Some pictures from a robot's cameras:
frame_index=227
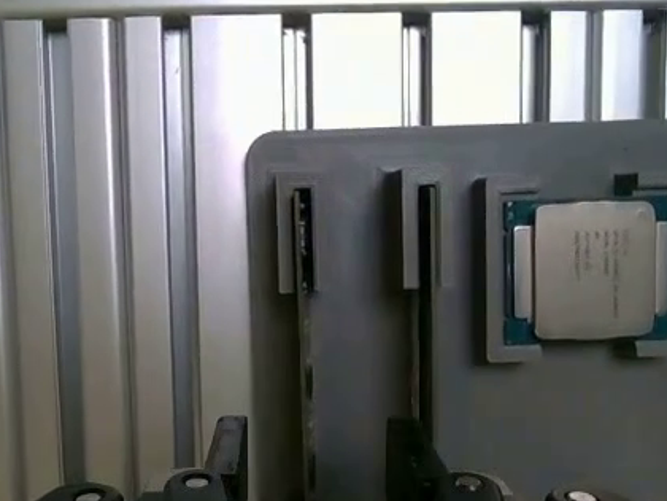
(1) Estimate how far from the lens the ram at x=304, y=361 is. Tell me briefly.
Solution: Around 18.5 centimeters.
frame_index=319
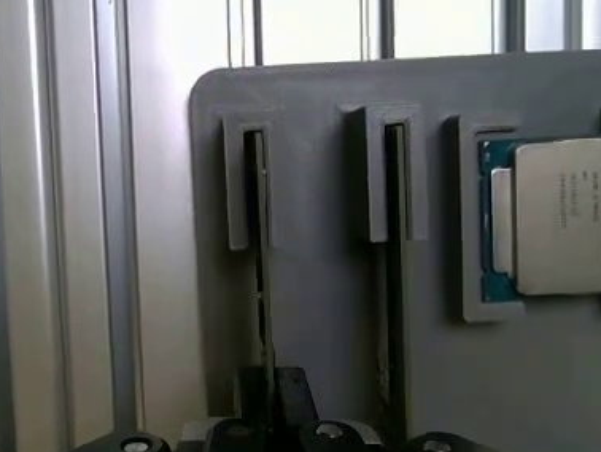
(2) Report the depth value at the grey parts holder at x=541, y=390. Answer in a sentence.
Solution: I'd estimate 19.9 centimeters.
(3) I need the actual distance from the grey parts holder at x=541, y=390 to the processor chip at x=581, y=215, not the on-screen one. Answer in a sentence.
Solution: They're about 5.6 centimeters apart.
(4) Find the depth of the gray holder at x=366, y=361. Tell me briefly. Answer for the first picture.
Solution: Maybe 20.8 centimeters.
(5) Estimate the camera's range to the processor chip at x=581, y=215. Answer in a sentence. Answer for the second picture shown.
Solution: It's 18.0 centimeters away.
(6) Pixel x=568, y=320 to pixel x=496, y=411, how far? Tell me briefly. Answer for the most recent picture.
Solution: roughly 3.5 centimeters
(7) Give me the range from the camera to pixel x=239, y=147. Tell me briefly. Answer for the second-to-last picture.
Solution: Maybe 20.7 centimeters.
